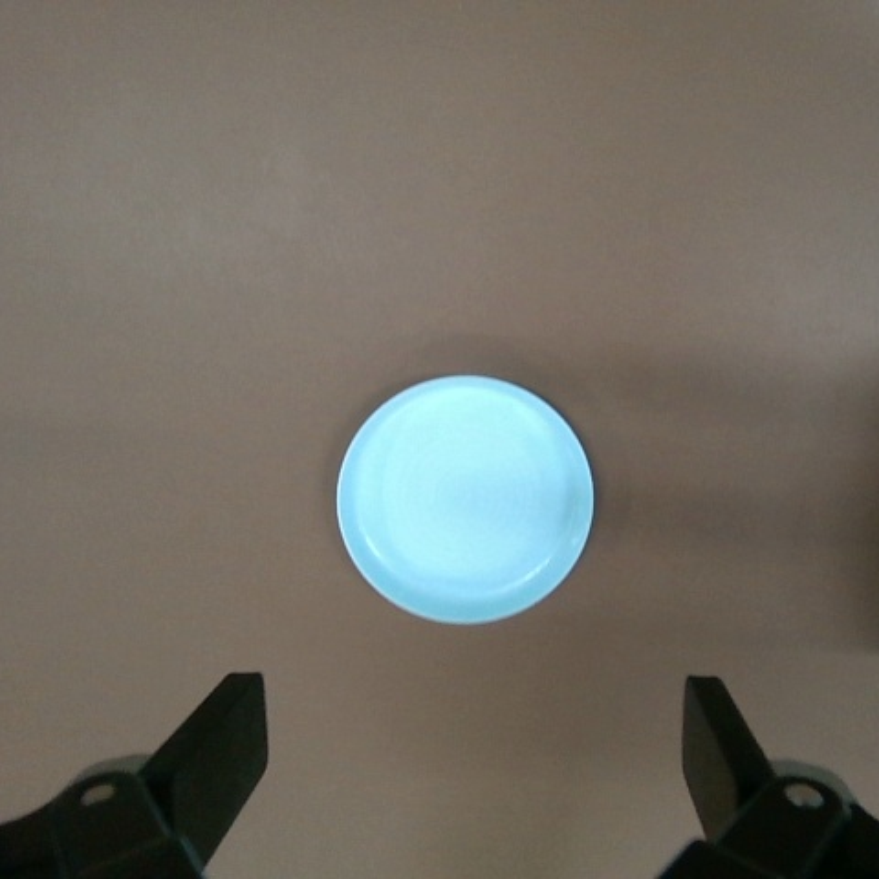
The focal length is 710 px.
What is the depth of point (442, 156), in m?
0.483
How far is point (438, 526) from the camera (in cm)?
53.2
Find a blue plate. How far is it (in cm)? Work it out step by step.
Location: (462, 499)
Endpoints: (337, 499), (594, 499)
Span in pixels = 594 - 337 = 257 px
Real span ≈ 18.7 cm
Depth = focal length × real span / span in pixels = 710 × 18.7 / 257 = 51.7 cm
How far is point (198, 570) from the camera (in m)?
0.530
